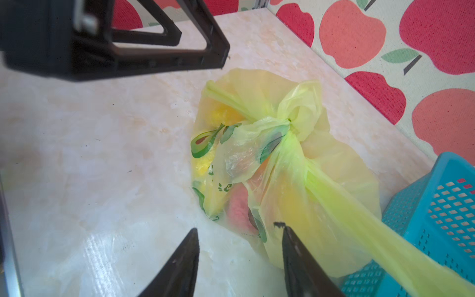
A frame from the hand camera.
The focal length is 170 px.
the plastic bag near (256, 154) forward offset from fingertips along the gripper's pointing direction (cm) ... 7.8
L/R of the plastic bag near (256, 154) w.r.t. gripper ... right
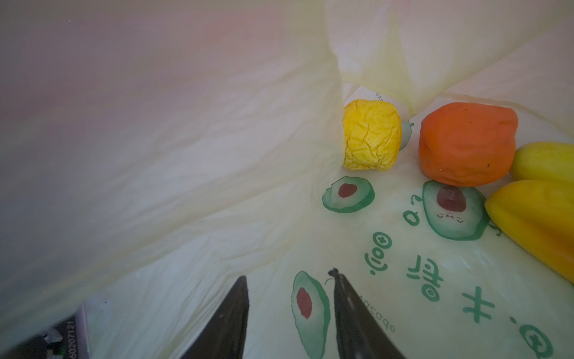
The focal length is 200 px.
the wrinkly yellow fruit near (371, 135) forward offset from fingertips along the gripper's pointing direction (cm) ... 11.6
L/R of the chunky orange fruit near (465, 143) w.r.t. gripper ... right
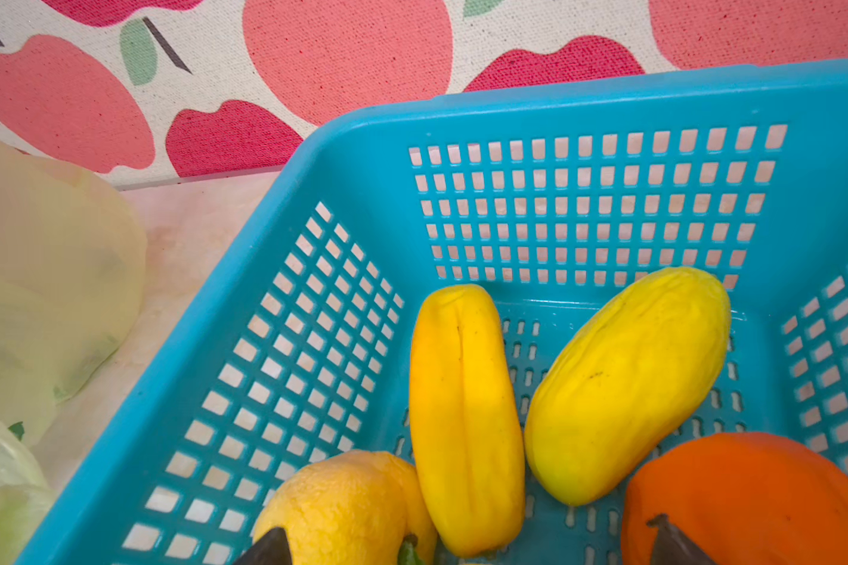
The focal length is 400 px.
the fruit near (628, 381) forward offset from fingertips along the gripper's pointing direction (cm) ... 6.2
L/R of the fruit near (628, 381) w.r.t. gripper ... right
